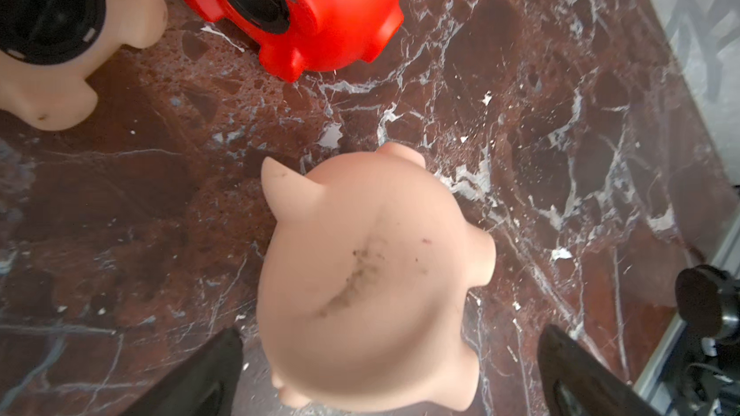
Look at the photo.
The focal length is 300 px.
Q: What's the planar correction from the current tool axis to the peach-tan piggy bank @ (376, 254) in inches?
A: left 0.2; up 0.3
Q: how far do the fingers have to go forward to get to the peach-tan piggy bank @ (376, 254)
Use inches.
A: 1.1
